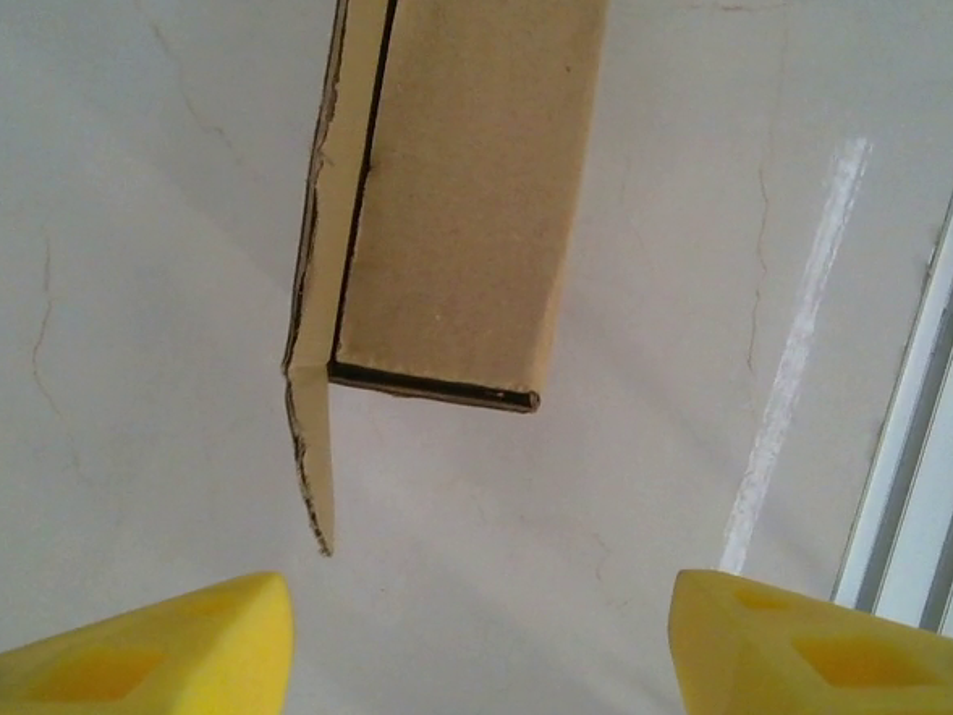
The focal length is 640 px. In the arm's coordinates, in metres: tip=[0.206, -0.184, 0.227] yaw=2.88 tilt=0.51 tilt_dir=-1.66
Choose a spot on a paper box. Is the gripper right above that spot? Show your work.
Paper box: pixel (470, 175)
Where the gripper would land: (522, 462)
Offset right in the picture ≈ -0.007 m
Offset up in the picture ≈ 0.083 m
Picture right, in the arm's axes = (cos(yaw), sin(yaw)) = (cos(2.88), sin(2.88)) = (-0.966, 0.259)
Picture up, in the arm's axes = (-sin(yaw), cos(yaw)) = (-0.259, -0.966)
Move = offset right × picture right + offset up × picture up = -0.007 × (-0.966, 0.259) + 0.083 × (-0.259, -0.966) = (-0.015, -0.082) m
New position = tip + move = (0.206, -0.184) + (-0.015, -0.082) = (0.191, -0.266) m
Distance to move = √((-0.015)² + (-0.082)²) = 0.083 m
Lined up (within 0.02 m)? 0.083 ≥ 0.02, so no
